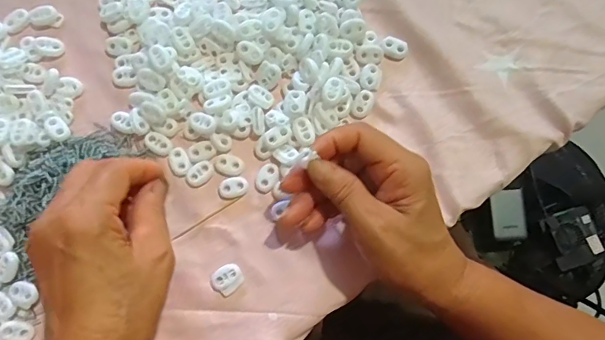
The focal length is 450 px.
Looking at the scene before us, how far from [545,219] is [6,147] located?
65.3 centimetres

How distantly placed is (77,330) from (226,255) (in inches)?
4.81

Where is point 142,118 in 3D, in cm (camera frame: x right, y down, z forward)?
(-12.4, -4.0, 34.6)

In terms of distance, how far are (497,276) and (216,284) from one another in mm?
198

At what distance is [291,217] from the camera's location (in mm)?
300

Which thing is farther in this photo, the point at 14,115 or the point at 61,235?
the point at 14,115

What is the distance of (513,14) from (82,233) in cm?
35.7

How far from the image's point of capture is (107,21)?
0.367m

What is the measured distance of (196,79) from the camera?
1.143 ft

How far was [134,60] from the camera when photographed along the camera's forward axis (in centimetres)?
35.3

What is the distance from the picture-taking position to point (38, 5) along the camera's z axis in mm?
377

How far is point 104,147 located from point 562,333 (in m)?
0.354

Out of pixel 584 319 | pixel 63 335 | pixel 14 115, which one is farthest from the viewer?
pixel 14 115

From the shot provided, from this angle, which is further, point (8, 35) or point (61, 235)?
point (8, 35)

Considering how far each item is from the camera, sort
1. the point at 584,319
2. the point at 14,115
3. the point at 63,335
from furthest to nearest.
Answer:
the point at 14,115
the point at 584,319
the point at 63,335

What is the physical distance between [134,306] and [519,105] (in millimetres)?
312

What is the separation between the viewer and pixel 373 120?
359 mm

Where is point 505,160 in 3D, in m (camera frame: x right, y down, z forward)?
(0.159, -0.008, 0.349)

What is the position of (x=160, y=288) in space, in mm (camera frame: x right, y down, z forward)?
(-81, 68, 255)

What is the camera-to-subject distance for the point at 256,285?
0.330m

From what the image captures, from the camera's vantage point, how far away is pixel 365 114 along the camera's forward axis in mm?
354

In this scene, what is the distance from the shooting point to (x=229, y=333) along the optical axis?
0.321 metres

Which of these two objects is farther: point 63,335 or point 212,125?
point 212,125
